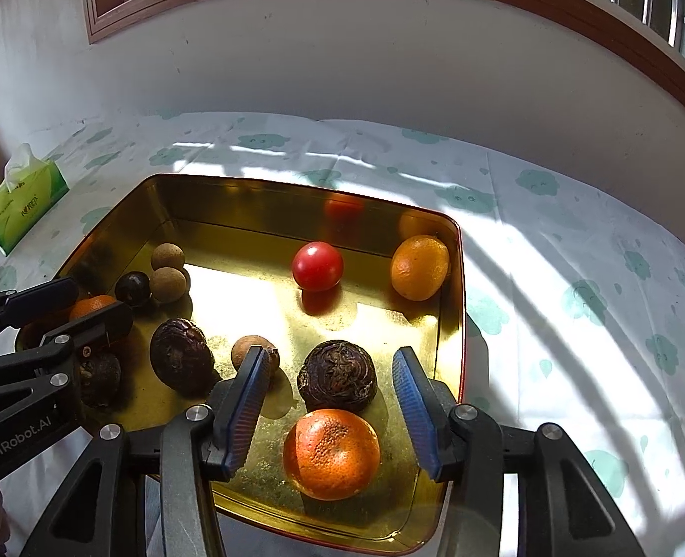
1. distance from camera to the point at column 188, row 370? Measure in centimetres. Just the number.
13.6
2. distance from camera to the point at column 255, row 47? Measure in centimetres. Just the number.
42.4
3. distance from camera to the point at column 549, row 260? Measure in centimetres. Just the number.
22.6
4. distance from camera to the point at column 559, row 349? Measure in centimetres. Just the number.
17.1
